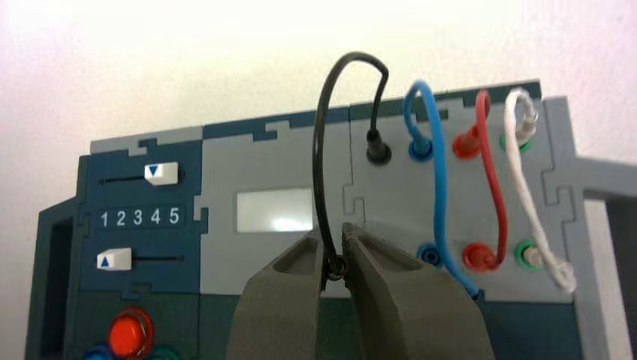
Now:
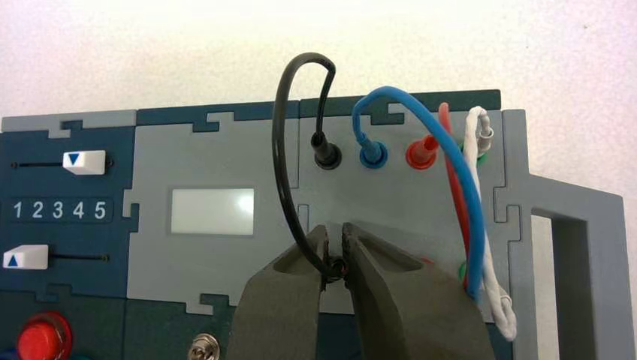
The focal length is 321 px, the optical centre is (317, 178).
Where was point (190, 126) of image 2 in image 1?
[250, 136]
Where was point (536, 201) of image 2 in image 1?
[587, 181]
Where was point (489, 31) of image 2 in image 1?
[520, 31]
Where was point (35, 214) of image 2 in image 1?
[119, 222]
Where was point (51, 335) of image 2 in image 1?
[136, 329]
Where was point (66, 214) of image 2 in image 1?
[145, 221]
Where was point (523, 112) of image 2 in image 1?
[564, 100]
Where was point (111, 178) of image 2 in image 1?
[183, 187]
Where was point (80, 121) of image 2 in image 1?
[154, 139]
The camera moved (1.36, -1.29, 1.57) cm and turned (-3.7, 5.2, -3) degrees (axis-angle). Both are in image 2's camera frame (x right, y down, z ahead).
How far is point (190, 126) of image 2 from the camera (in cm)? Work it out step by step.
In image 1: (250, 136)
Lens distortion: small
With the camera's turn undone = (250, 136) rotated by (3.7, -5.2, 3) degrees = (221, 109)
Disparity in x = 221 - 190 = 31 px
Pixels from centre = 221 - 317 = -96 px
Depth = (focal length · move right - pixels from centre · move ahead) / disparity = (321 · 1.36 - (-96) · 1.57) / 31 = (436.56 - (-150.72)) / 31 = 587.28 / 31 = 18.9 cm
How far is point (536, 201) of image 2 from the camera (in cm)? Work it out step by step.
In image 1: (587, 181)
Lens distortion: small
With the camera's turn undone = (587, 181) rotated by (3.7, -5.2, 3) degrees = (541, 173)
Disparity in y = 173 - 201 = -28 px
Pixels from centre = 173 - 178 = -5 px
Depth = (focal length · move down - pixels from centre · move ahead) / disparity = (321 · (-1.29) - (-5) · 1.57) / (-28) = (-414.09 - (-7.85)) / (-28) = -406.24 / (-28) = 14.5 cm
